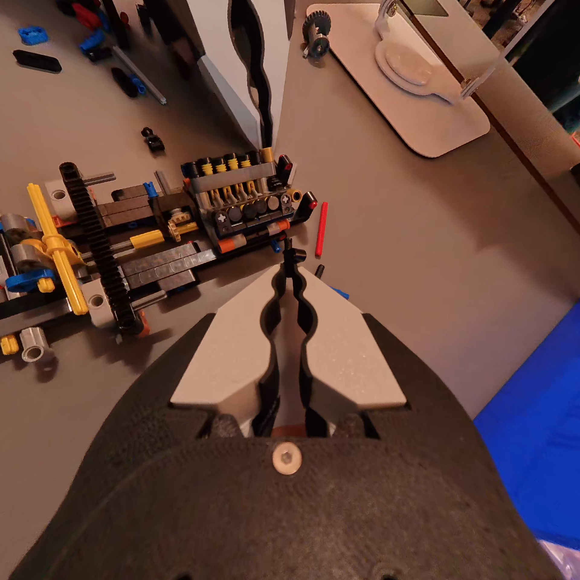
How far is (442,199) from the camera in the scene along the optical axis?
241mm

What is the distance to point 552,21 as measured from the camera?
1.12m

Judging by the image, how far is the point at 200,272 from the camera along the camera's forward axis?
0.15 m

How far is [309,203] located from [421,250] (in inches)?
4.52

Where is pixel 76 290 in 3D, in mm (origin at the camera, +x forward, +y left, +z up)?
(107, 93, 0)

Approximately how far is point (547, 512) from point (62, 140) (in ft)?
1.00

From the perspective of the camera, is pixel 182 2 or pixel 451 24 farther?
pixel 451 24

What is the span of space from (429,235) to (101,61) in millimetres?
291

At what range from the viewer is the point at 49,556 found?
4.0 centimetres

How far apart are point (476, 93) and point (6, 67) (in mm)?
490

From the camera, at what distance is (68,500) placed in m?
0.05

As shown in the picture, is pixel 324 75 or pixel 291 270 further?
pixel 324 75

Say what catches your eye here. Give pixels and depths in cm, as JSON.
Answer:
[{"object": "small black connector", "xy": [293, 254], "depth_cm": 13.8}, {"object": "blue sheet", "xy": [539, 408], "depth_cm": 14.4}]

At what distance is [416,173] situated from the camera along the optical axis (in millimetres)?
243

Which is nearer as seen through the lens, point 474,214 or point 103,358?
point 103,358

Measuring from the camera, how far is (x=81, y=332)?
0.405ft

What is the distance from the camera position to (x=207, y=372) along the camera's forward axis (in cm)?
7.1

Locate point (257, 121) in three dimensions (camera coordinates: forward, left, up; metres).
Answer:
(0.169, 0.023, 0.117)
